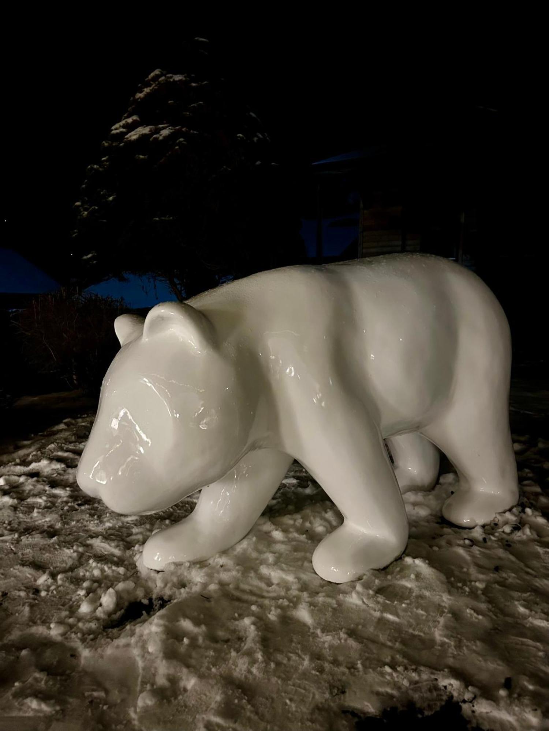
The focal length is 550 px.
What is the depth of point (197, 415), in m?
1.857
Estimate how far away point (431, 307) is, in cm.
228.9
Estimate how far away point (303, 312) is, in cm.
207.7
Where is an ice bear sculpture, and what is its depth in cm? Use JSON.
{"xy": [308, 407], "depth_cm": 204.6}
